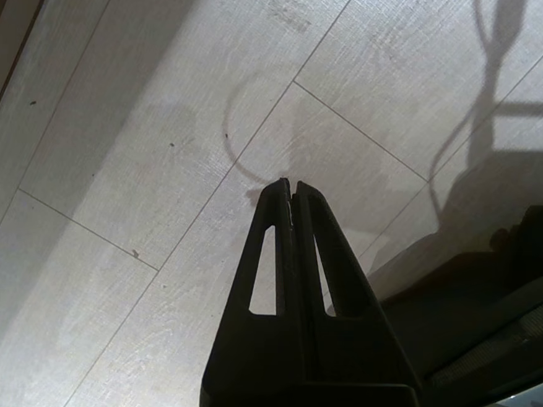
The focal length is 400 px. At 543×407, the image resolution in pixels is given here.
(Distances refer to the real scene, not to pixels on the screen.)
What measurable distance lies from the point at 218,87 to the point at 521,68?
0.318 m

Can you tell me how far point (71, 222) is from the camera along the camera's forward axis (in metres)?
0.486

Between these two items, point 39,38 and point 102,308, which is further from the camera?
point 102,308

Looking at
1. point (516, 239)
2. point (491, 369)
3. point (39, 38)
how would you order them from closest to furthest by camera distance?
point (491, 369)
point (39, 38)
point (516, 239)

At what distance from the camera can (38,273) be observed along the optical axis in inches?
20.23

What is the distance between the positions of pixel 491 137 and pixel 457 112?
51 millimetres

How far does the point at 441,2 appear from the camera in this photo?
0.405 m

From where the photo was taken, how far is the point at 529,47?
0.423m

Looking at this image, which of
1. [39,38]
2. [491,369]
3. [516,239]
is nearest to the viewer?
[491,369]

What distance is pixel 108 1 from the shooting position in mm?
395

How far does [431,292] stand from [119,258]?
0.401 metres

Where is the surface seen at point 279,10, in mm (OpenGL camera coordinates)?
(7, 192, -403)

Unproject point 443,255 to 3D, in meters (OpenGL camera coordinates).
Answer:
(0.216, -0.066, -0.512)

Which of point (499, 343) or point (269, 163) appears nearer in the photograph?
point (499, 343)

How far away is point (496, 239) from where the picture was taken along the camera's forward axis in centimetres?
50.5

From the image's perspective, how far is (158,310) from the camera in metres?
0.536

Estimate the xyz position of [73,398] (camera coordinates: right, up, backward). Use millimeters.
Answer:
(-299, -294, -585)

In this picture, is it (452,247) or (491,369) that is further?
(452,247)

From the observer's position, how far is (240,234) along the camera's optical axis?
0.499 metres

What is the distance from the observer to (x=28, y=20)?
15.17 inches

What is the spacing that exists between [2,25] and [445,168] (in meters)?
0.474

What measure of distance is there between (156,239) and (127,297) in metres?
0.100

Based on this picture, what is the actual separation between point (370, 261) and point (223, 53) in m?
0.304
